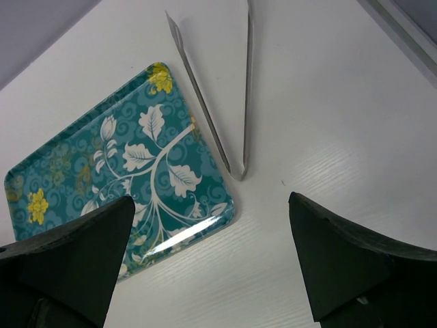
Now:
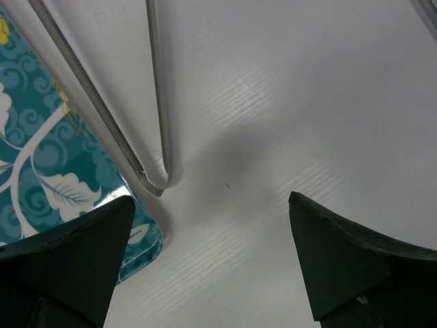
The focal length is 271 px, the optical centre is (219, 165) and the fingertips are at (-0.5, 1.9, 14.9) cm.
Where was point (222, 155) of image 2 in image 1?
[281, 162]
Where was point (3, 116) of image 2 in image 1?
[158, 130]
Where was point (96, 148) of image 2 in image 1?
[204, 151]
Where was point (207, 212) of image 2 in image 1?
[266, 200]
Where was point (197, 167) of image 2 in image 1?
[264, 169]
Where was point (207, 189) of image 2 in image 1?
[269, 184]
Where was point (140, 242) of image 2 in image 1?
[219, 215]
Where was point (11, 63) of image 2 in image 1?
[168, 103]
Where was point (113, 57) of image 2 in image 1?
[223, 101]
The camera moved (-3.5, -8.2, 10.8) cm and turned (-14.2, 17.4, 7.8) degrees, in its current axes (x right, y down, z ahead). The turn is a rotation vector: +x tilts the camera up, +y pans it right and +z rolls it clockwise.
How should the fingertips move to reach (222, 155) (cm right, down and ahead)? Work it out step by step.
Match in image 1: (281, 162)
Lens distortion: small
Corrected for the turn = (281, 162) rotated by (14.2, -17.4, -7.8) degrees = (192, 91)
Shift in y = 91 - 155 = -64 px
Pixels from centre = 91 - 165 = -74 px
Depth = (focal length * move down - pixels from centre * move ahead) / shift = (271 * (-8.2) - (-74) * 10.8) / (-64) = (-2222.2 - (-799.2)) / (-64) = -1423 / (-64) = 22.2 cm
Right of the camera = (x - centre x) * depth / focal length = (222 - 219) * 22.2 / 271 = 0.2 cm
Down from the camera = (y - centre y) * depth / focal length = (155 - 165) * 22.2 / 271 = -0.8 cm
Offset = (right, down, depth) - fingertips = (0.2, -0.8, 22.2) - (-0.5, 1.9, 14.9) = (0.7, -2.7, 7.3) cm
Would the fingertips close on that exact spot? no
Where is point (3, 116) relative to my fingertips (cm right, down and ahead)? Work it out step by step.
Match in image 1: (158, 130)
Lens distortion: small
Corrected for the turn = (158, 130) rotated by (14.2, -17.4, -7.8) degrees = (43, 65)
Shift in y = 65 - 116 = -51 px
Pixels from centre = 65 - 165 = -100 px
Depth = (focal length * move down - pixels from centre * move ahead) / shift = (271 * (-8.2) - (-100) * 10.8) / (-51) = (-2222.2 - (-1080)) / (-51) = -1142.2 / (-51) = 22.4 cm
Right of the camera ≈ -18.2 cm
Down from the camera ≈ -4.2 cm
Offset = (right, down, depth) - fingertips = (-18.2, -4.2, 22.4) - (-0.5, 1.9, 14.9) = (-17.7, -6.1, 7.5) cm
Would the fingertips close on that exact spot? no
